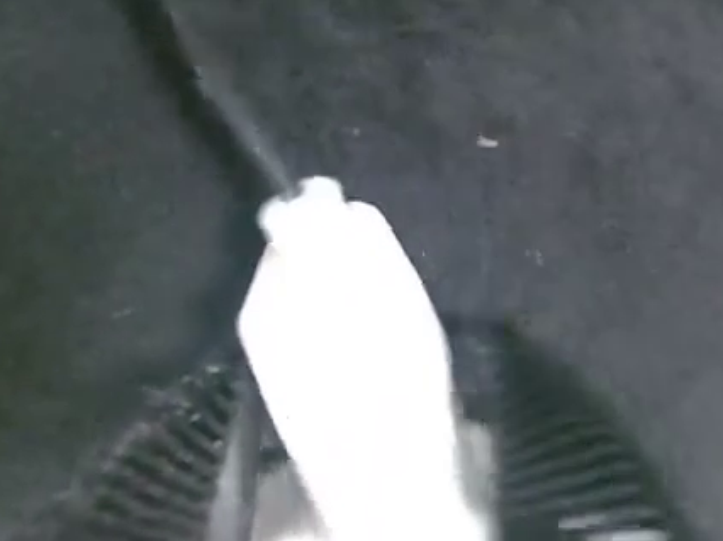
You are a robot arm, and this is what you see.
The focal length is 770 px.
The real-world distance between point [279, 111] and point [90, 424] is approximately 62 millimeters.
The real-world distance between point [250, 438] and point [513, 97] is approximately 60 millimeters.
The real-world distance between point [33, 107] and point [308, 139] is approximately 38 millimeters.
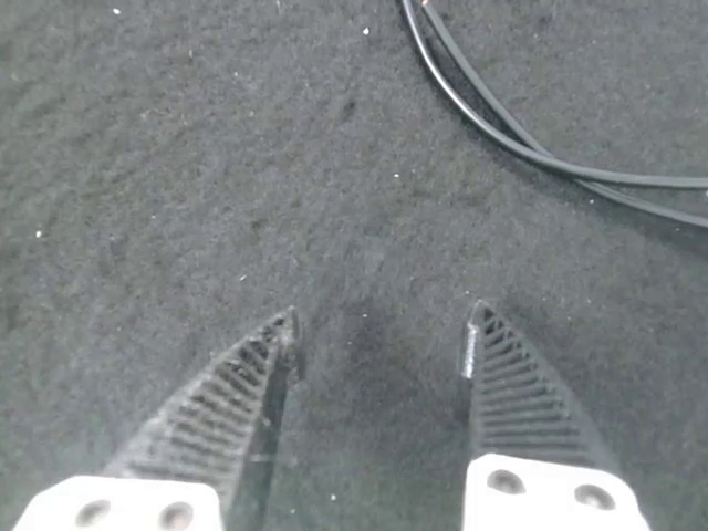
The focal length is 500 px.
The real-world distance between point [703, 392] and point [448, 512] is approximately 80 millimeters.
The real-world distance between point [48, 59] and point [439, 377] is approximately 147 millimeters.
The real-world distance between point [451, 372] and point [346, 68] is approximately 94 millimeters.
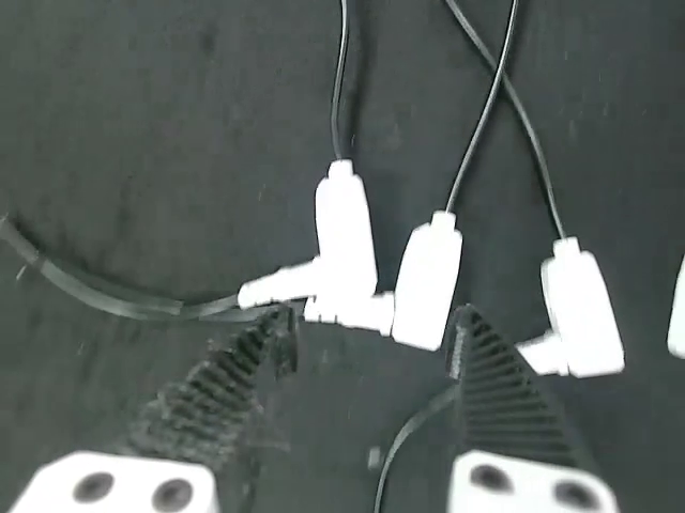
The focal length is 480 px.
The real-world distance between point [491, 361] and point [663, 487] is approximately 201 millimeters.
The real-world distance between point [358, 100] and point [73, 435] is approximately 210 millimeters.
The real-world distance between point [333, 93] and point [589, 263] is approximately 131 millimeters.
